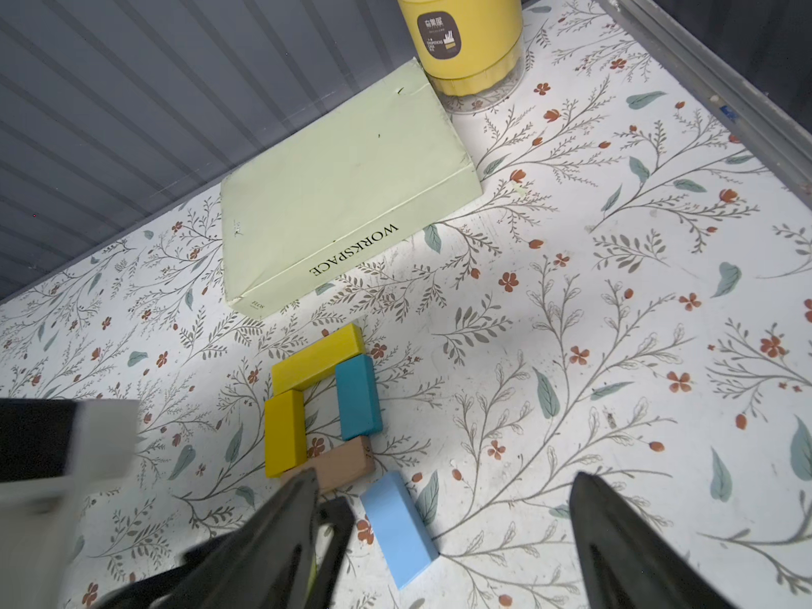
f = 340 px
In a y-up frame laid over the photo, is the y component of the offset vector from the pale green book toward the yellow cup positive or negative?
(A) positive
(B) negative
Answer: (A) positive
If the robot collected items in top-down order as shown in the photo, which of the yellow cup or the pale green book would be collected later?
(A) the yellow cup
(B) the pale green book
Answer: (B) the pale green book
